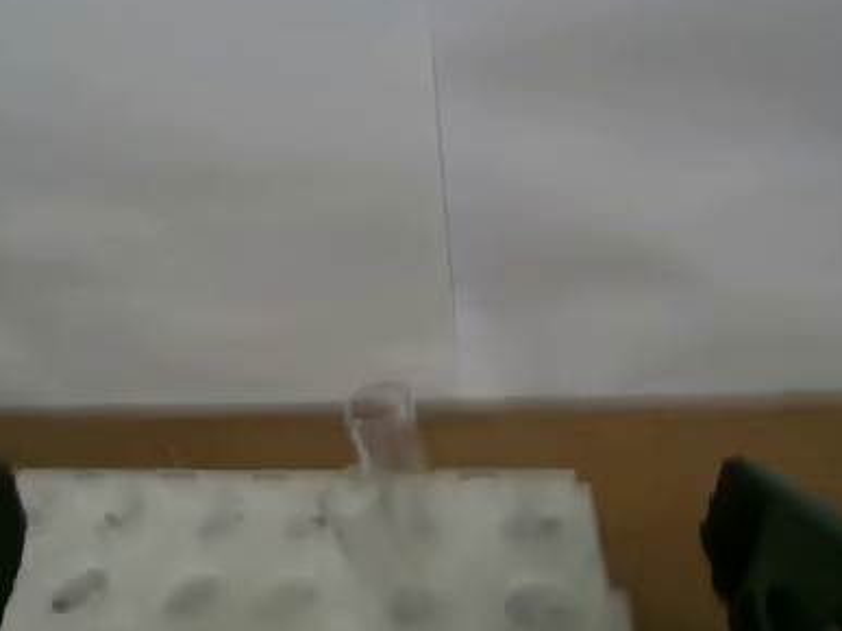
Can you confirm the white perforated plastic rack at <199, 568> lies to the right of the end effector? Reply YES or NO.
NO
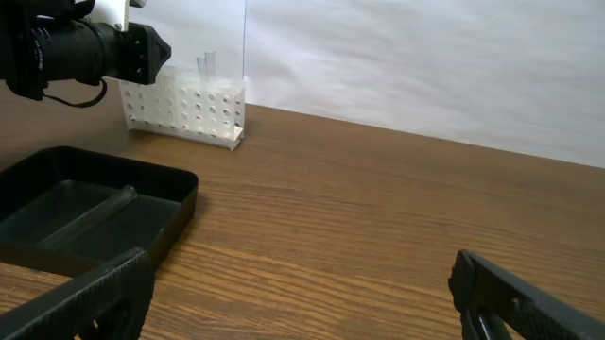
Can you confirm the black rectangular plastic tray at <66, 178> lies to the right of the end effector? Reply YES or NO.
NO
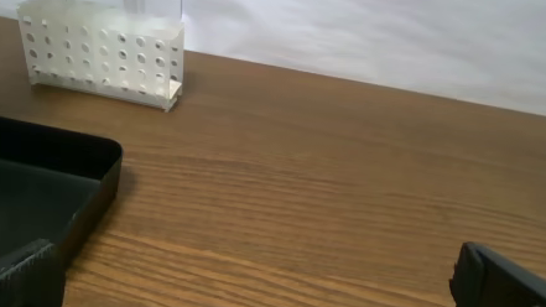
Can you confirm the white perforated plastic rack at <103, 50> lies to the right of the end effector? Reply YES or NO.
NO
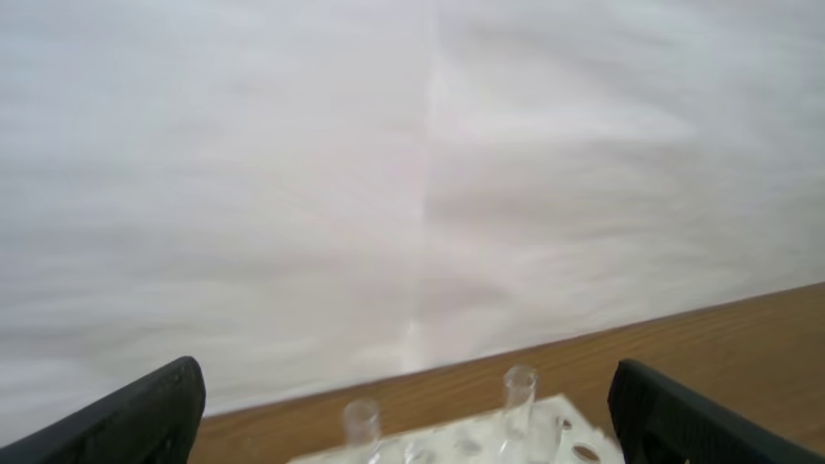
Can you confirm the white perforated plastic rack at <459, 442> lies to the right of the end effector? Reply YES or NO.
YES
